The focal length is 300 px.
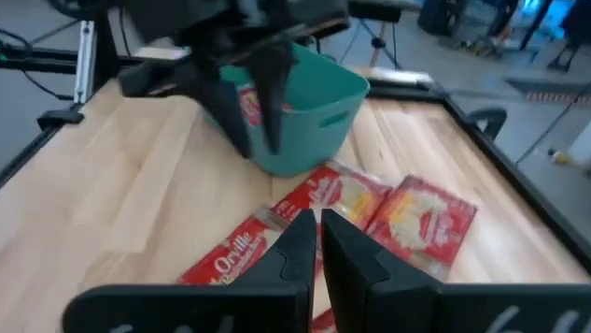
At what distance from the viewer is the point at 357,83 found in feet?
1.506

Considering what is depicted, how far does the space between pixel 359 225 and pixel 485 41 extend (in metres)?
4.706

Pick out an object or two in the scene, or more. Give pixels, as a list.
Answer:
- basket (321, 101)

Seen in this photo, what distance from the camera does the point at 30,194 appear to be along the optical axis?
1.187 feet

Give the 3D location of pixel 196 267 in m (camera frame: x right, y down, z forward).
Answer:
(-0.100, 0.101, 0.301)

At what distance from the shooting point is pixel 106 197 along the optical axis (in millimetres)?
372

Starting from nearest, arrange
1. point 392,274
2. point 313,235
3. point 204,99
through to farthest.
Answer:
point 392,274
point 313,235
point 204,99

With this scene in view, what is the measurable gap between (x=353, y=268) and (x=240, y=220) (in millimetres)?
317

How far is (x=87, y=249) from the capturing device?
31.5cm

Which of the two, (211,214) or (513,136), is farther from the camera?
(513,136)

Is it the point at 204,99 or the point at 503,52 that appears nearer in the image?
the point at 204,99

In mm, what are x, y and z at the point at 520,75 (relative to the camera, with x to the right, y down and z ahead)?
(2571, -1040, 3453)

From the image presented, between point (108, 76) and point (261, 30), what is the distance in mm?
538

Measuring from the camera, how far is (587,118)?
2.736 m

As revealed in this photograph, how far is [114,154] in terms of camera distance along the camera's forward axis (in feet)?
1.425

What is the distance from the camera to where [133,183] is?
1.297ft

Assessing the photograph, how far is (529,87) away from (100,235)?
4008mm

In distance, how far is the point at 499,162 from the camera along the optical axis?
1.694 feet
